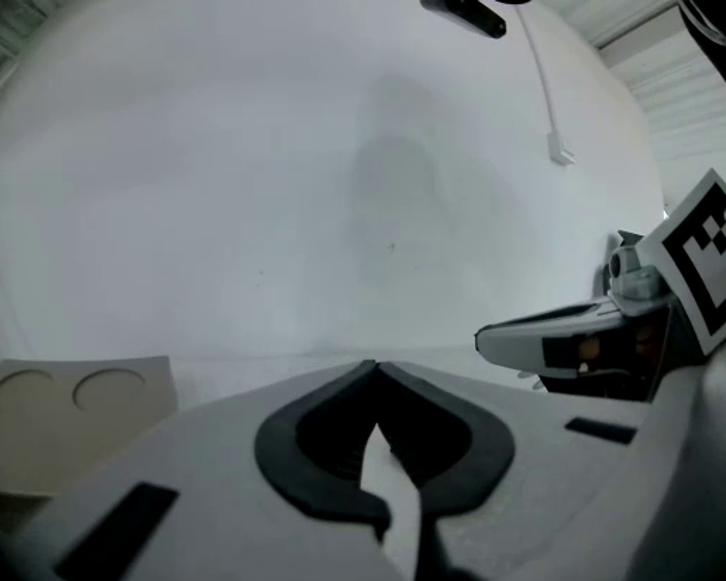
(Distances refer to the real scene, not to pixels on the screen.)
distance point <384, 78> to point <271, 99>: 257mm
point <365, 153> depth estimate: 367mm
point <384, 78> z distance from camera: 338mm
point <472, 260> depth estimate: 440mm
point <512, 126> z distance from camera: 399mm
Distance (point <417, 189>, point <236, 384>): 561mm
